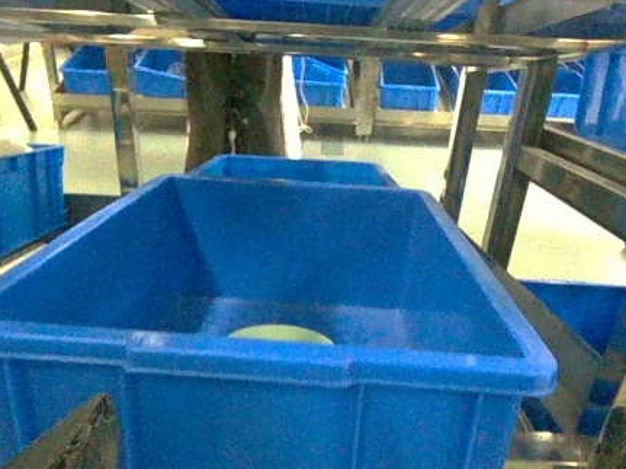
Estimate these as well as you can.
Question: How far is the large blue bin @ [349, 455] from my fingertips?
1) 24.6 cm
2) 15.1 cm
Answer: 1

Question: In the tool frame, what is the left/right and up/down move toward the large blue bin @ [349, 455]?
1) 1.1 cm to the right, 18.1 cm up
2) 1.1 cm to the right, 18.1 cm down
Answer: 2

